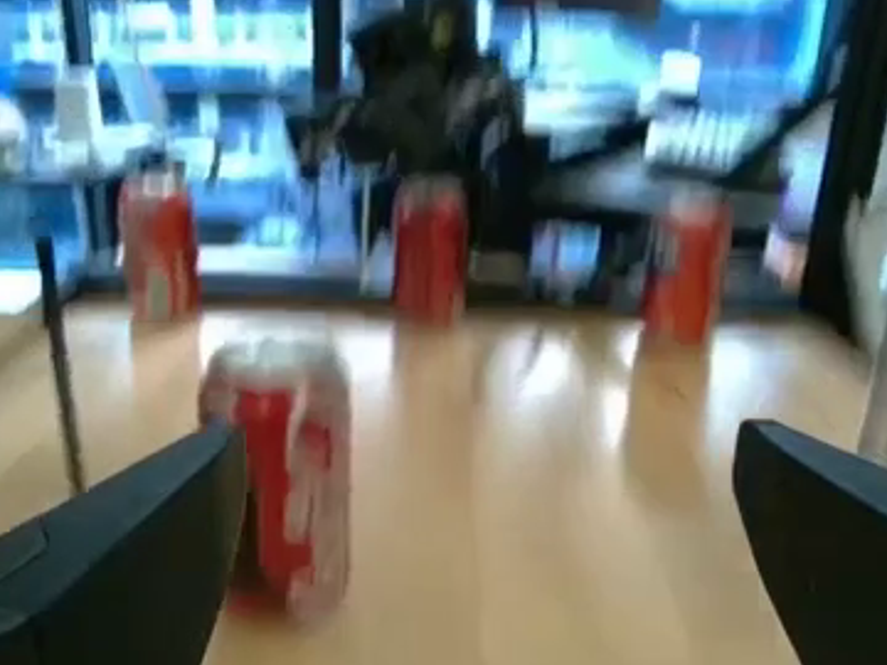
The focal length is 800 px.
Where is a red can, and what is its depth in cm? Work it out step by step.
Pixel: (153, 198)
Opposite edges: (152, 169), (163, 319)
Span in the image = sqrt((163 - 152)**2 + (319 - 169)**2) = 150 px
True span ~ 13.5 cm
Distance = focal length * true span / span in the image = 800 * 13.5 / 150 = 72.0 cm
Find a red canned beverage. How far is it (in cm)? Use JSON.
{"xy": [274, 382], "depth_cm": 31.9}
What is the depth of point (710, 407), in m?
0.583
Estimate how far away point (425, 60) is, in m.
0.583
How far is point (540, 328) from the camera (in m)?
0.725
